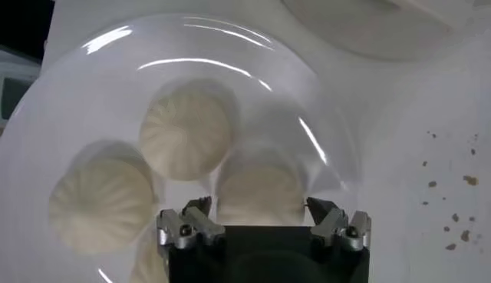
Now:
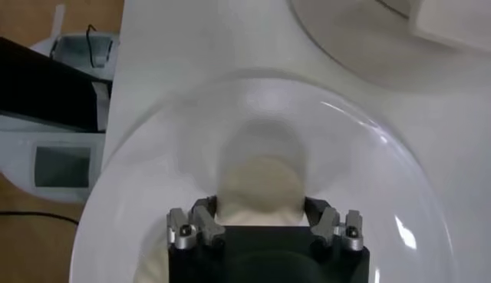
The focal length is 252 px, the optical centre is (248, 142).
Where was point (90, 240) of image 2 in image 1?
[13, 153]
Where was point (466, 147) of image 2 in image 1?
[401, 115]
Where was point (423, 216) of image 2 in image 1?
[343, 172]
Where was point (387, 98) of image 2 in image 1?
[336, 56]
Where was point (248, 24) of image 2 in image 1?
out of view
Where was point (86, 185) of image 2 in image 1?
hidden
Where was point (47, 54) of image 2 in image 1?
out of view
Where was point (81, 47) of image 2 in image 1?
out of view
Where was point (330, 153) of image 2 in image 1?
[267, 102]
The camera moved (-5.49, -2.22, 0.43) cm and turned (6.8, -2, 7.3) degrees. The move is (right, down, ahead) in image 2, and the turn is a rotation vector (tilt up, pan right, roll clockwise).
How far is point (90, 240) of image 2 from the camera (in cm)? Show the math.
Match in image 1: (13, 153)
Lens distortion: small
Without the rotation = (13, 153) rotated by (-6.8, 2, -7.3) degrees = (30, 211)
Parallax in x = 30 − 90 = -60 px
Pixels from centre = 30 − 248 = -218 px
Depth = (focal length × move right − pixels from centre × move ahead) ÷ parallax = (252 × (-5.49) − (-218) × 0.43) ÷ (-60) = (-1383.48 − (-93.74)) ÷ (-60) = -1289.74 ÷ (-60) = 21.5 cm
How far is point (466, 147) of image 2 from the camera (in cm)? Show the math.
Match in image 1: (401, 115)
Lens distortion: small
Without the rotation = (401, 115) rotated by (-6.8, 2, -7.3) degrees = (409, 125)
Parallax in x = 409 − 466 = -57 px
Pixels from centre = 409 − 248 = 161 px
Depth = (focal length × move right − pixels from centre × move ahead) ÷ parallax = (252 × (-5.49) − 161 × 0.43) ÷ (-57) = (-1383.48 − 69.23) ÷ (-57) = -1452.71 ÷ (-57) = 25.5 cm
